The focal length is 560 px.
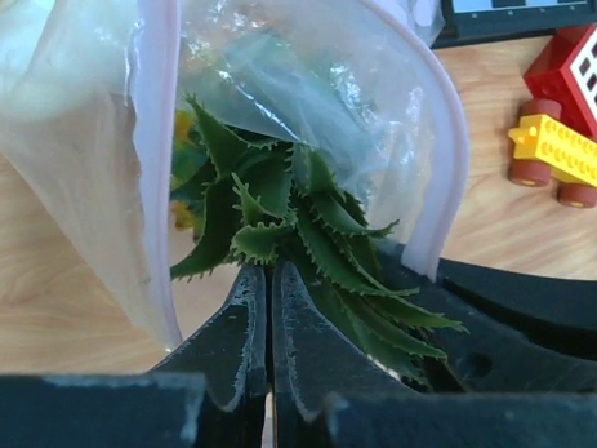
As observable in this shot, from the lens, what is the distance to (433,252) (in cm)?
17.4

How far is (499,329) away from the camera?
5.63 inches

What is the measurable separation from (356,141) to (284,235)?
4.4 centimetres

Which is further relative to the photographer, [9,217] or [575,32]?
[575,32]

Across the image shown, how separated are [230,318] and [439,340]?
2.78 inches

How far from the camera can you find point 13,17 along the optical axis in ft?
0.632

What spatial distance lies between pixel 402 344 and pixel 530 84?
0.344 metres

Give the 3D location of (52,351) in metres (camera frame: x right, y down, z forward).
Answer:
(-0.114, 0.059, 0.254)

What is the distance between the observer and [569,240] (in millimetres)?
469

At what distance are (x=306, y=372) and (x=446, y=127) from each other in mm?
115

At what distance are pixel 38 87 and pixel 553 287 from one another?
0.175 metres

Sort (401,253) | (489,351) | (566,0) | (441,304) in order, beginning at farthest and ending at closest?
(566,0) > (401,253) > (441,304) > (489,351)

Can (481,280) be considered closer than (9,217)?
Yes

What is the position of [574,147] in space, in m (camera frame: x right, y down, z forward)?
(0.203, -0.056, 0.416)

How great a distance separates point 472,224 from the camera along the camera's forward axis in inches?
15.94

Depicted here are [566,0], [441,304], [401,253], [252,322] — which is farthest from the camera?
[566,0]

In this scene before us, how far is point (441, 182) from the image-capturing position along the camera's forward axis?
0.174 metres

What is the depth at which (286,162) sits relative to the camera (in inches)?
6.54

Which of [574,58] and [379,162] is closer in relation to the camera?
[379,162]

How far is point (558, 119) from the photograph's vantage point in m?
0.415

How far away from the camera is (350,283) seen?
15.0 cm

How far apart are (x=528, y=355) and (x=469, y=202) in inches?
11.18

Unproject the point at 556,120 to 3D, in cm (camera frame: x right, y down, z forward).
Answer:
(18.9, -7.6, 41.2)
